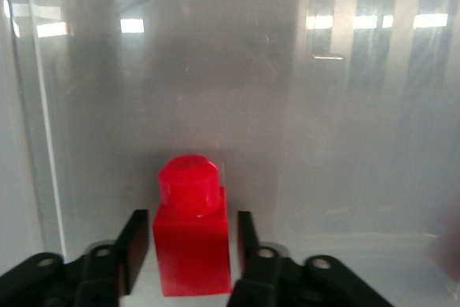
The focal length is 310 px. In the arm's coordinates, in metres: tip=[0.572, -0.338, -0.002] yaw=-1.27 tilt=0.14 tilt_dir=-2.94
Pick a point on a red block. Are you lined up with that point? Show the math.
Red block: at (191, 250)
Where the gripper would land: (191, 239)
Offset right in the picture ≈ 0.003 m
Offset up in the picture ≈ 0.018 m (measured in the arm's xy plane; from this camera angle, the point appears below the landing spot)
Picture right, in the arm's axes = (cos(yaw), sin(yaw)) = (cos(-1.27), sin(-1.27)) = (0.296, -0.955)
Picture up, in the arm's axes = (-sin(yaw), cos(yaw)) = (0.955, 0.296)
Move = offset right · picture right + offset up · picture up = 0.003 · (0.296, -0.955) + 0.018 · (0.955, 0.296) = (0.018, 0.002) m
Target = tip + move = (0.572, -0.338) + (0.018, 0.002) = (0.590, -0.336) m
Distance to move = √(0.018² + 0.002²) = 0.018 m
Lined up (within 0.02 m)? 0.018 < 0.02, so yes
